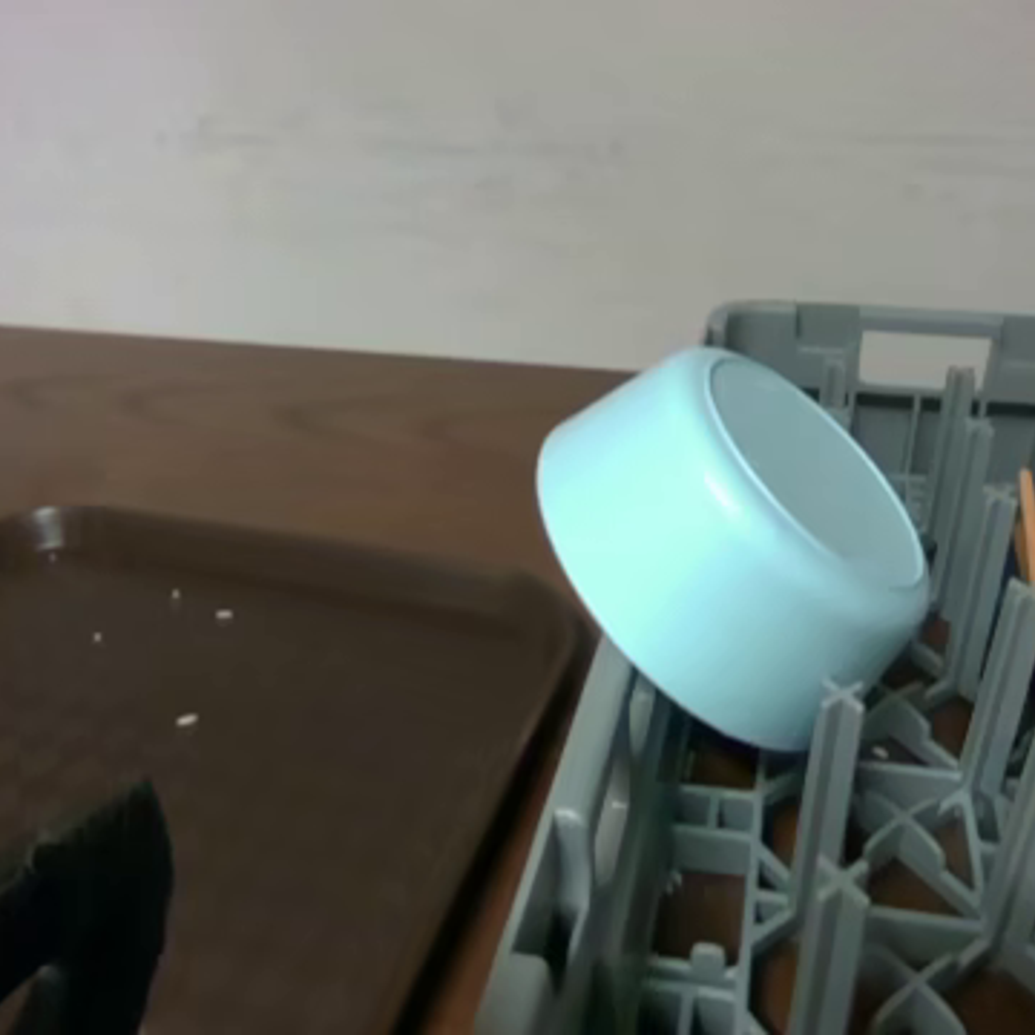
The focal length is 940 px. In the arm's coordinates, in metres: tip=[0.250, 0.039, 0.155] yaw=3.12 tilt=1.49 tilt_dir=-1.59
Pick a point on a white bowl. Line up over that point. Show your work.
White bowl: pixel (725, 518)
Where the gripper would land: below the image
Offset right in the image ~ 0.016 m
Offset up in the image ~ 0.124 m
Image right, in the arm's axes = (cos(yaw), sin(yaw)) = (cos(3.12), sin(3.12)) = (-1.000, 0.022)
Image up, in the arm's axes = (-sin(yaw), cos(yaw)) = (-0.022, -1.000)
Move = offset right * image right + offset up * image up = 0.016 * (-1.000, 0.022) + 0.124 * (-0.022, -1.000) = (-0.019, -0.124) m
Goal = tip + move = (0.250, 0.039) + (-0.019, -0.124) = (0.231, -0.085) m
Distance to move = sqrt((-0.019)**2 + (-0.124)**2) = 0.125 m
Lined up before moving (within 0.02 m)? 0.125 >= 0.02, so no
